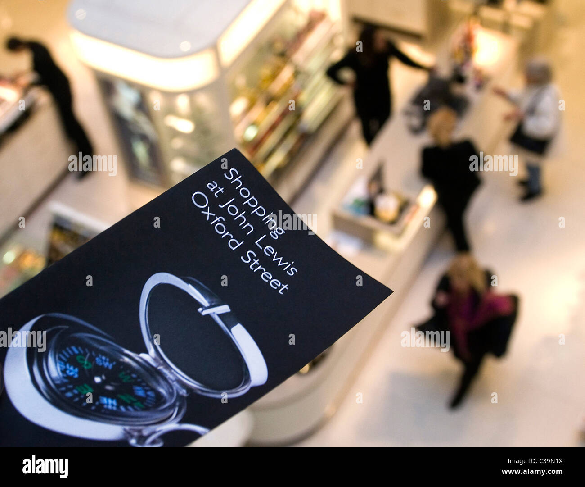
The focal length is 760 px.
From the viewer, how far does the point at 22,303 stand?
2.04 metres

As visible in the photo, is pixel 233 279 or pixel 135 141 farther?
pixel 135 141

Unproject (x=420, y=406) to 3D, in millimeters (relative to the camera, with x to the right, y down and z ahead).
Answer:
(922, 1173, 5496)

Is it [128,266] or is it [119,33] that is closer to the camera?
[128,266]

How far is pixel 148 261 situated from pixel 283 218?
40 cm

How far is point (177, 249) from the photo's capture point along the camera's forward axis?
211cm

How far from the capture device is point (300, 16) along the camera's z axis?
6.50 metres

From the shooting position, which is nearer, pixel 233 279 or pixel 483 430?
pixel 233 279

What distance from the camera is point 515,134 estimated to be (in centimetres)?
609

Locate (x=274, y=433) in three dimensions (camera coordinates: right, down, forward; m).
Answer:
(-0.13, 1.31, 5.26)

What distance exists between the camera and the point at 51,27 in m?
8.49

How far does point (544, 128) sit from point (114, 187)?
12.4 ft

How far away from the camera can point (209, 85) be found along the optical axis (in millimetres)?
5289

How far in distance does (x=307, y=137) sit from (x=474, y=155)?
1.84 meters

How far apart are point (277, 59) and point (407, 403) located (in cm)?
298

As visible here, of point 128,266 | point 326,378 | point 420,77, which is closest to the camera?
point 128,266

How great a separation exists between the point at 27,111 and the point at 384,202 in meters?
3.21

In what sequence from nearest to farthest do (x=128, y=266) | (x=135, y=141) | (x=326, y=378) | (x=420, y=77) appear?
(x=128, y=266) < (x=326, y=378) < (x=135, y=141) < (x=420, y=77)

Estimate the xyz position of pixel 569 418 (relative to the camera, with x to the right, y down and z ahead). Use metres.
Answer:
(1.91, 1.21, 5.28)

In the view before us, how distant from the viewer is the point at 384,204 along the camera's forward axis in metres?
5.59

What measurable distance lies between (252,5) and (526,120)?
2.27 meters

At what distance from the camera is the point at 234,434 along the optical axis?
15.1ft

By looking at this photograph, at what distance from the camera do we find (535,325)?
5734mm
